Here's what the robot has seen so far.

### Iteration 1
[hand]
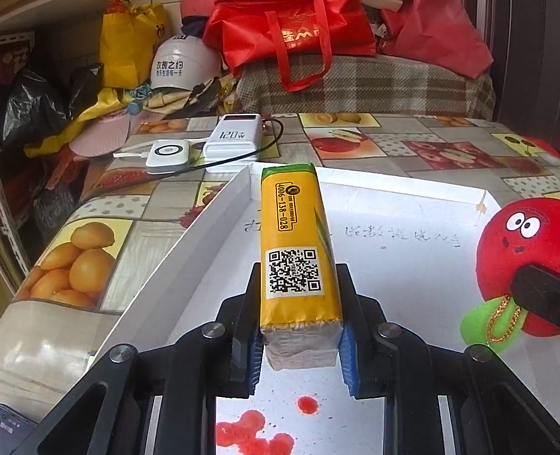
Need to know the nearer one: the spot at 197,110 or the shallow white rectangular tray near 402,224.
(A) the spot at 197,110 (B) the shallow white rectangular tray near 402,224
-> B
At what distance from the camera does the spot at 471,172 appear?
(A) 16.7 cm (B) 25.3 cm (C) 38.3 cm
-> C
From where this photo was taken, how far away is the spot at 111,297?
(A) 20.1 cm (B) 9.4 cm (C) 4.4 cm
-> A
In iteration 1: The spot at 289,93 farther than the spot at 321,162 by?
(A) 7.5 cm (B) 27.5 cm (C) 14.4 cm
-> B
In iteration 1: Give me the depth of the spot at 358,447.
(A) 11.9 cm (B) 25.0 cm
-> A

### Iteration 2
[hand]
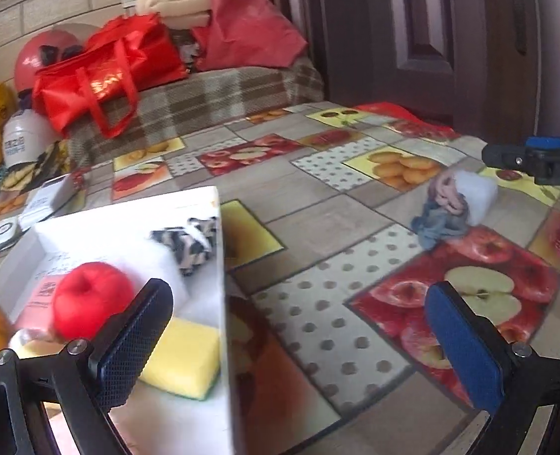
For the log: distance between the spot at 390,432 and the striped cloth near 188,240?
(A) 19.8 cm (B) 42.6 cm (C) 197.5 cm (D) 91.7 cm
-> A
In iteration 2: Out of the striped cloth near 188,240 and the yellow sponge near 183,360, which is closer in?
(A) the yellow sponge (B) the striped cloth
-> A

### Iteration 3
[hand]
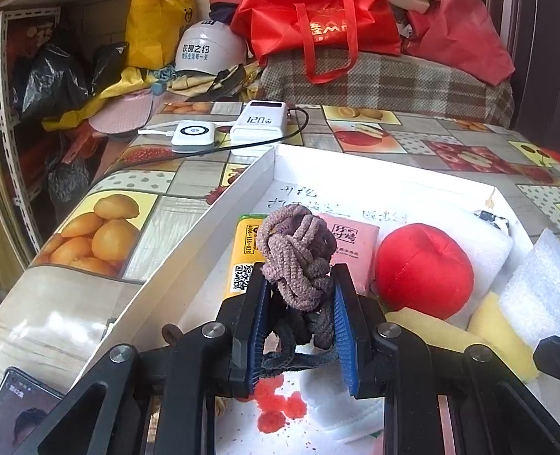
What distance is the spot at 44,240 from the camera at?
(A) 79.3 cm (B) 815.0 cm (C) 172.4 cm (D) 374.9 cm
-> A
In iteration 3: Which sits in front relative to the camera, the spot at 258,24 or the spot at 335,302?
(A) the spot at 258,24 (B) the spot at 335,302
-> B
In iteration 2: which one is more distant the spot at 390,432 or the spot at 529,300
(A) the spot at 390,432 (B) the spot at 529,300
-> B
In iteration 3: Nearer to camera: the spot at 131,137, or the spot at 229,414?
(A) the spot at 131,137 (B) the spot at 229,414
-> B
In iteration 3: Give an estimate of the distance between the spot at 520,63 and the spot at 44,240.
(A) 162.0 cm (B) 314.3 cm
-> A
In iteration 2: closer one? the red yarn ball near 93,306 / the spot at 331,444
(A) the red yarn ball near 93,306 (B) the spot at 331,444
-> B
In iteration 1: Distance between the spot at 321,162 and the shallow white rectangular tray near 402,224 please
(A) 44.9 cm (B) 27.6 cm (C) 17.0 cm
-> C
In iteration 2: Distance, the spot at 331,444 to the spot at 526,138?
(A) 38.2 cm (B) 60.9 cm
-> B
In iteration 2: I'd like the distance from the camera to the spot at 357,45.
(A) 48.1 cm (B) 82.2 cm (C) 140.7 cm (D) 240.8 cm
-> B
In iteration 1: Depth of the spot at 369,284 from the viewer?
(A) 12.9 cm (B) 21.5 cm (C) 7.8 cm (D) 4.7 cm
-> B
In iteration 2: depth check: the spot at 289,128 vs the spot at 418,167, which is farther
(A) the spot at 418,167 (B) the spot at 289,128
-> B
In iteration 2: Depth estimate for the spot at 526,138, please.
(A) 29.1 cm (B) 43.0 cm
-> B
